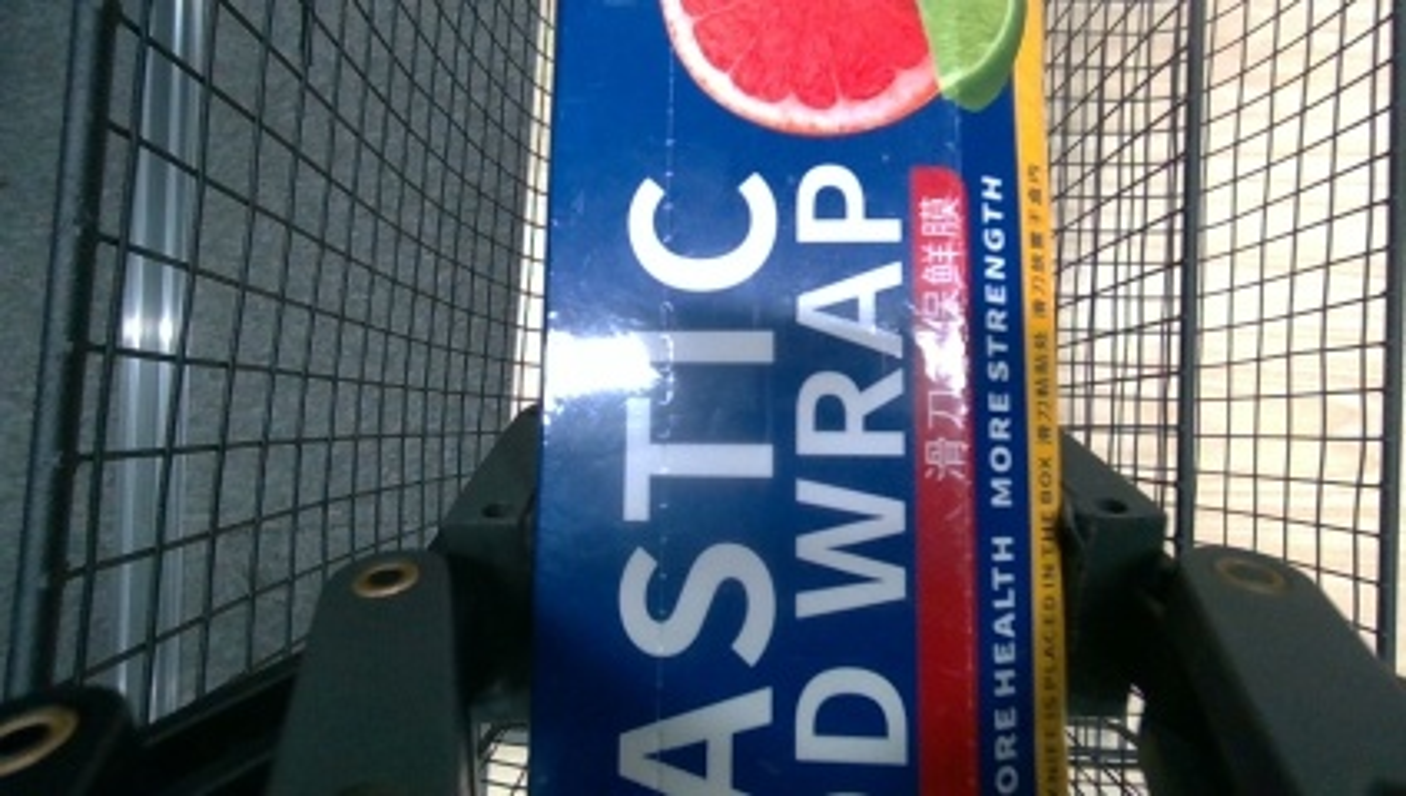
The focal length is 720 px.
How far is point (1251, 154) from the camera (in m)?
0.309
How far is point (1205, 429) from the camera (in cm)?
30.4
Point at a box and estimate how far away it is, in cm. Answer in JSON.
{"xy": [797, 631], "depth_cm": 5.7}
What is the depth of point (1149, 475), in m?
0.305
